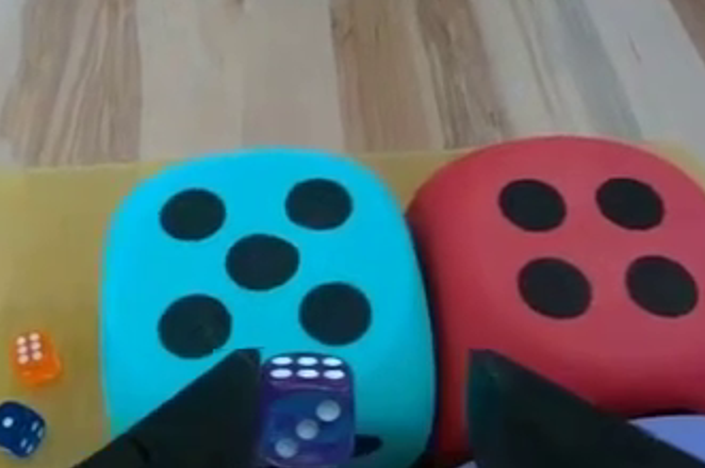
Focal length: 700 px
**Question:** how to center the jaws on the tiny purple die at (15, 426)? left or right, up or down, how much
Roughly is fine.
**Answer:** 10 cm left; 7 cm down.

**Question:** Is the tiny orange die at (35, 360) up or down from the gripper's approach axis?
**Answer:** Down.

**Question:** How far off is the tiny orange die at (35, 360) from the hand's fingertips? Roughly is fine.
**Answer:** About 16 cm.

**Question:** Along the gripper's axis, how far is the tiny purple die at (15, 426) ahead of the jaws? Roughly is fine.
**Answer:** About 9 cm.

